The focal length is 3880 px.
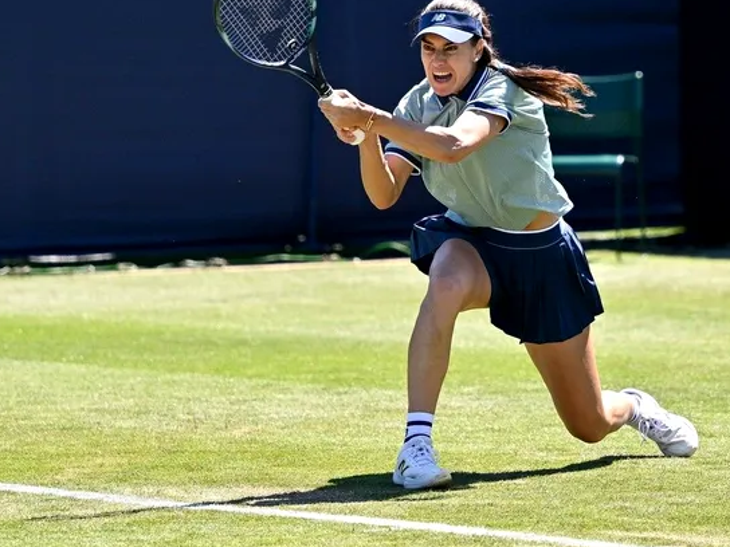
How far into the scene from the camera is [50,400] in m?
16.3

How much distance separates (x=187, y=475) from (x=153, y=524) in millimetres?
1728

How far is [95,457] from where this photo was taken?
44.2ft

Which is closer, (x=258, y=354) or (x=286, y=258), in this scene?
(x=258, y=354)

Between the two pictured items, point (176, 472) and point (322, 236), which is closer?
point (176, 472)

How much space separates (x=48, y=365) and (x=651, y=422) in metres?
5.82

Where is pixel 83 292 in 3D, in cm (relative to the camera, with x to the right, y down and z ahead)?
(-185, 13, 2551)

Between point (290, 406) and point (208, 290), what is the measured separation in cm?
1000

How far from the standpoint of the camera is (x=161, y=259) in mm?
29304

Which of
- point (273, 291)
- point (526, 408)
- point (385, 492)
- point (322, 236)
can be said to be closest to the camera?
point (385, 492)

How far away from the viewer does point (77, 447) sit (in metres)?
13.9

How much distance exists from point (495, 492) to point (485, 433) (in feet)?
8.36

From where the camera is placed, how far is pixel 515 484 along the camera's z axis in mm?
12338

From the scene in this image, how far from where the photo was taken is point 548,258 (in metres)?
13.0

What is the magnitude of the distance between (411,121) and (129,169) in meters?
16.6

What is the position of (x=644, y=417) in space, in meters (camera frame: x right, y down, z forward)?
(0.97, 0.50, 13.39)

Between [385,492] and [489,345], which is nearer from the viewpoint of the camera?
[385,492]

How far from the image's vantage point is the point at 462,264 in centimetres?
1271

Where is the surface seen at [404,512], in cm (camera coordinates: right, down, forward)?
(12, 70, 1138)

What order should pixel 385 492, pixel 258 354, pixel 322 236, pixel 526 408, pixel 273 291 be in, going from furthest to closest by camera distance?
pixel 322 236
pixel 273 291
pixel 258 354
pixel 526 408
pixel 385 492

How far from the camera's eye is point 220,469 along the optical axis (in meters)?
13.0

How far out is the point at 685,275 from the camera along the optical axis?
27.2 m

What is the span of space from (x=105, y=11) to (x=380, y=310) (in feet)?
19.0
